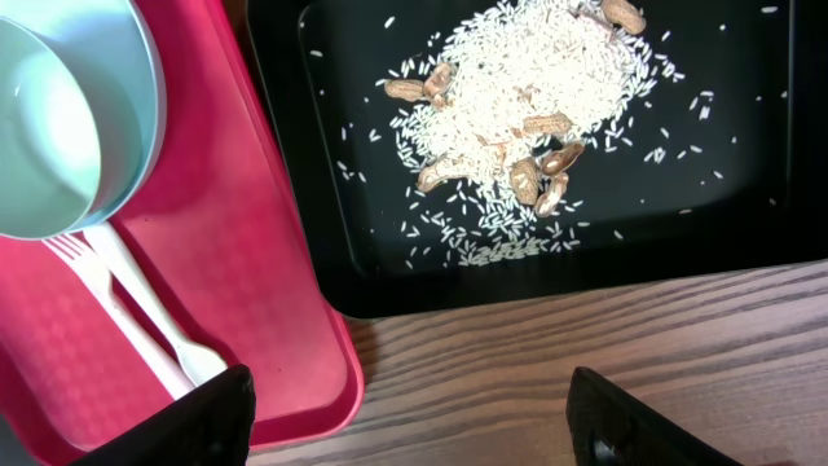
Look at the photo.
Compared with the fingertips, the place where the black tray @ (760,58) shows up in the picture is higher.
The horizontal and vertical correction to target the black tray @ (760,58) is 17.4 cm right and 6.4 cm up.
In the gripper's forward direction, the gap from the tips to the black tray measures 15.5 cm.
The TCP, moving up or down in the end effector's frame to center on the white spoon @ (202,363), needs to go 13.5 cm down.
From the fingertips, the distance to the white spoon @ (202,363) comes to 25.3 cm.
